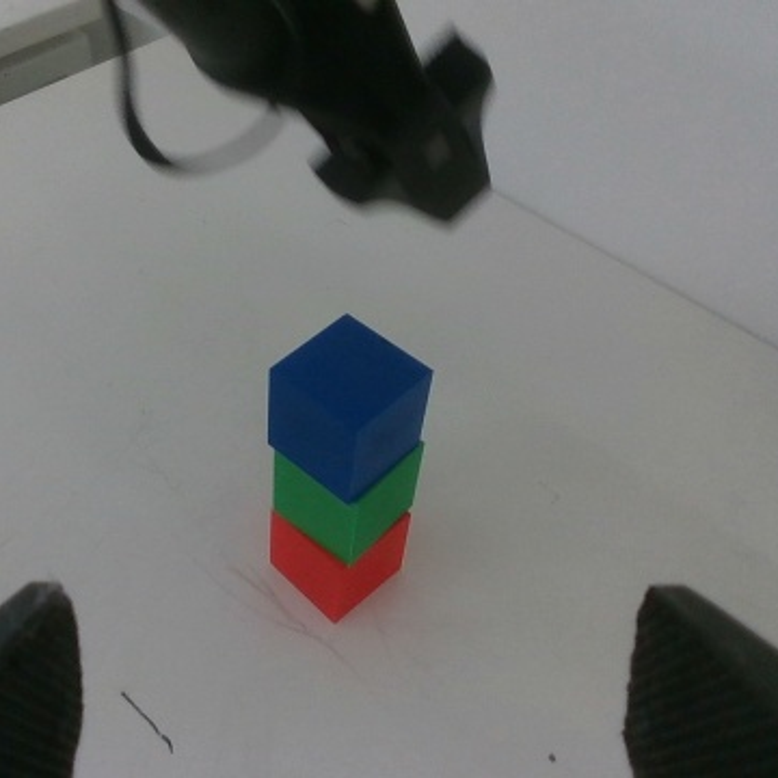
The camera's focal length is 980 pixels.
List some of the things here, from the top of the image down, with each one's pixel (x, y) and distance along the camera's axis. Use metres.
- blue cube: [346, 407]; 0.397 m
- green cube: [346, 530]; 0.444 m
- red cube: [333, 586]; 0.483 m

